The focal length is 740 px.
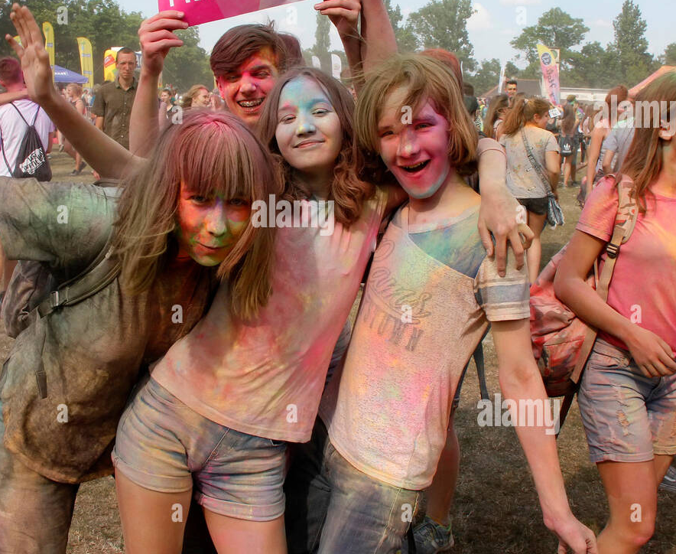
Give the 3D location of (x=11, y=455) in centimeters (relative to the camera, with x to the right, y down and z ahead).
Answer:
(-98, 53, 217)

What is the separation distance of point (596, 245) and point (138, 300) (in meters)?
1.76

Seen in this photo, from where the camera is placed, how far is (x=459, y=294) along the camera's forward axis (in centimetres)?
217

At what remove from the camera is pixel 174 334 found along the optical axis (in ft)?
7.14

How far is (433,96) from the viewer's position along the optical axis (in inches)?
84.2

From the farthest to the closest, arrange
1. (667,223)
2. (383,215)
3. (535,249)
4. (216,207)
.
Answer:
(535,249)
(667,223)
(383,215)
(216,207)

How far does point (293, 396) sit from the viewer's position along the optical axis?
2182mm

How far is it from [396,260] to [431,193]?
0.23m

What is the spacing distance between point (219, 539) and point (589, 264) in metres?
1.71

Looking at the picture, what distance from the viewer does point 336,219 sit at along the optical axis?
223 centimetres

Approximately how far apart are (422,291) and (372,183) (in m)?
0.38

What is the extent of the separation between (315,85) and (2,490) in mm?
1544

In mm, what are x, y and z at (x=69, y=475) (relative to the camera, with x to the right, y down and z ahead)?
(-817, 603, 2211)

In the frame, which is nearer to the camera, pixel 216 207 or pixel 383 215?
pixel 216 207

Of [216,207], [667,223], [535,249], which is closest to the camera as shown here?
[216,207]

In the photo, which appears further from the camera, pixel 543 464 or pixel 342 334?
pixel 342 334

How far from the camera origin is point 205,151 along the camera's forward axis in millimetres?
1892

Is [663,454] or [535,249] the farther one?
[535,249]

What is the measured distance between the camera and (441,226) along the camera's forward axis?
221cm

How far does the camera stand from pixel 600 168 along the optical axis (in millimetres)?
8119

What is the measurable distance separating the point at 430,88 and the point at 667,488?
3519 mm

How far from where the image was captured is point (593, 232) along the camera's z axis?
113 inches

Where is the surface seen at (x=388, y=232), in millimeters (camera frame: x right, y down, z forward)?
(157, -142, 2333)
